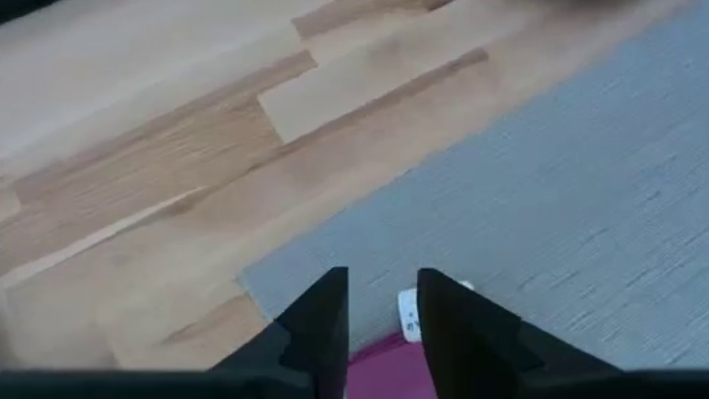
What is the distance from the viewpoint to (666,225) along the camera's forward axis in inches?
12.45

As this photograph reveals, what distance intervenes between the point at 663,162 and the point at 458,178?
0.163 metres

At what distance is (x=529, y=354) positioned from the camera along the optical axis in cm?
6.2

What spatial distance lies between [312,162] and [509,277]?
16.2 cm

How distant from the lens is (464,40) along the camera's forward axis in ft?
1.121

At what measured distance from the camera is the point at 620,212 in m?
0.316

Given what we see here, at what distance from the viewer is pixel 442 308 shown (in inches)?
3.36

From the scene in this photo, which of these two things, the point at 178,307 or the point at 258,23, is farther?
the point at 258,23

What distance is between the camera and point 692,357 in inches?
11.59

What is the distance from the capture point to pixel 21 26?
1.043 ft

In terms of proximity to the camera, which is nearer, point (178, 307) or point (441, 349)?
point (441, 349)

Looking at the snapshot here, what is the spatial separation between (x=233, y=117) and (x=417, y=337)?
0.665 feet

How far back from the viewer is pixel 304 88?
0.322m

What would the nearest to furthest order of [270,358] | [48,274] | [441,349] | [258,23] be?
1. [270,358]
2. [441,349]
3. [48,274]
4. [258,23]

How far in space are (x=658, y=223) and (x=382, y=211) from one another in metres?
0.208

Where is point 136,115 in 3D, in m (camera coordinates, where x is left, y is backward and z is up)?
(0.158, -0.308, 0.061)

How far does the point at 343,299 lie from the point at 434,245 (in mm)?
223

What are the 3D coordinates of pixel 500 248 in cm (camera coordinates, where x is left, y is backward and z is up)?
(-10.4, -30.3, -3.5)

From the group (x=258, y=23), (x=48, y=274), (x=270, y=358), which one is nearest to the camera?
(x=270, y=358)

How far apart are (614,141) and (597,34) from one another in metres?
0.092

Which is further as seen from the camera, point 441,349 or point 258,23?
point 258,23

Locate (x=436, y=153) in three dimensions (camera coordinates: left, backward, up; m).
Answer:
(-0.060, -0.317, 0.034)

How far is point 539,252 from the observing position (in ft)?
1.000
